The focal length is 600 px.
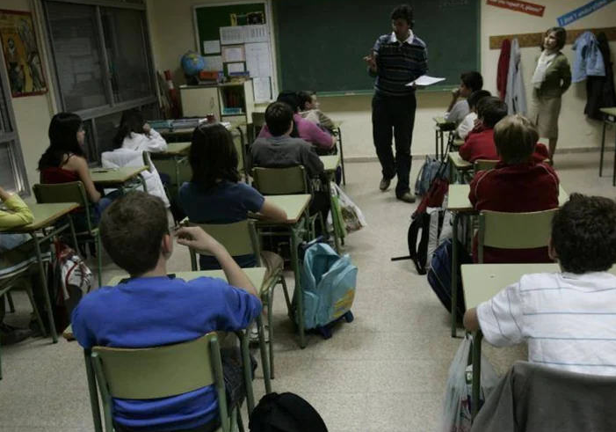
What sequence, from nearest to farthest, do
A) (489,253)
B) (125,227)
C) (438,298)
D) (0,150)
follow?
(125,227), (489,253), (438,298), (0,150)

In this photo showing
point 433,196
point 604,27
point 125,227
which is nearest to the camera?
point 125,227

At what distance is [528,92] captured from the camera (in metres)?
7.13

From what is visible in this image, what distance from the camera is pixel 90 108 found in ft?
18.8

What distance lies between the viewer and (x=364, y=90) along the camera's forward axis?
7420mm

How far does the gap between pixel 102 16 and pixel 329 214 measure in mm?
3547

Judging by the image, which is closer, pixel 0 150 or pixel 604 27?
pixel 0 150

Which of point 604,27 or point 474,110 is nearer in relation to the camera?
point 474,110

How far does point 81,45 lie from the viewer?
5684 millimetres

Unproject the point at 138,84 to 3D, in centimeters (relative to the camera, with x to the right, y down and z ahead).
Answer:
(-194, -151, 689)

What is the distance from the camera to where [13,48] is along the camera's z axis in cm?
464

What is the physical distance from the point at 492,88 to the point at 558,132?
93 cm

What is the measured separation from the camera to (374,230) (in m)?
4.86

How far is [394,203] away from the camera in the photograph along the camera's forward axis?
5.56 m

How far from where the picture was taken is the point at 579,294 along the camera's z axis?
137 cm

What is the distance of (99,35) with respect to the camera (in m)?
5.96

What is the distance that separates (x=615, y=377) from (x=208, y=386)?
3.16ft

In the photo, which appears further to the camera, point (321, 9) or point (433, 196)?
point (321, 9)

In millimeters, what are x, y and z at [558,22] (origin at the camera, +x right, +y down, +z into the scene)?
(2881, -2223, 6899)

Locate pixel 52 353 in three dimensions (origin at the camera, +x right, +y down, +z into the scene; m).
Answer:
(-1.34, 0.72, 3.17)

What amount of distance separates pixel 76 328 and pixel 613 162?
6.18 m

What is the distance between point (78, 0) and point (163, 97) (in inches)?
76.4

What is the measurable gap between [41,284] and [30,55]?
7.92 feet
